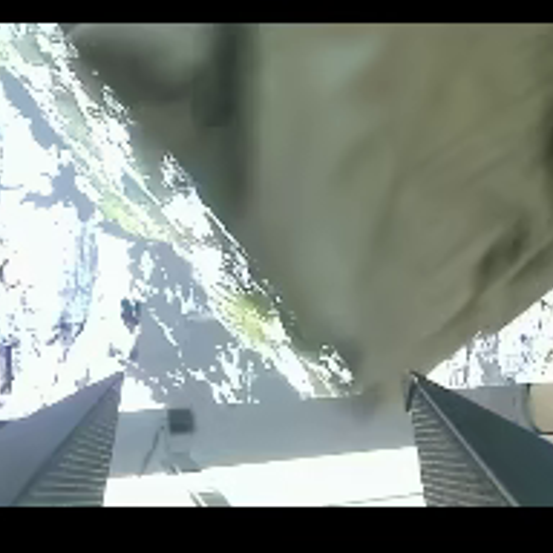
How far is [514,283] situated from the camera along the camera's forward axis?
385mm

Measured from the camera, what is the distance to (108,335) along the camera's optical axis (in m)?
0.35

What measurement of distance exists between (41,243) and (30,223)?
0.01 meters

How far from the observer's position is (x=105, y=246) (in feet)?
1.13

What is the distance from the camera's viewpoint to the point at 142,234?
35.0 centimetres

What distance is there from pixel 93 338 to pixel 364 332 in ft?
0.45

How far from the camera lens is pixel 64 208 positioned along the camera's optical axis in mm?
339

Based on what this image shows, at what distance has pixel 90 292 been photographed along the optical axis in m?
0.34

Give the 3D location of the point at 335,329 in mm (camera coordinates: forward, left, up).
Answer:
(352, -30, -27)

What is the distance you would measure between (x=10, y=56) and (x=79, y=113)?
0.04 metres

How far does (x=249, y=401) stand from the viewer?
369mm

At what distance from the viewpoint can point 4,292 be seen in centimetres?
33.3

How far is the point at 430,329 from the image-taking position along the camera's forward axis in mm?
369

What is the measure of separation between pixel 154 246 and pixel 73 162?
0.06m

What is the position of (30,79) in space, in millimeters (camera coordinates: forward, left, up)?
(332, 119, 96)

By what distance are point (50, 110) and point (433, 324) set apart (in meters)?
0.22

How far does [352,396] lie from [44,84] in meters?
0.23

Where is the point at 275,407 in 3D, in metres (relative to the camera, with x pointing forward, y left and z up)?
(0.373, 0.001, -0.071)
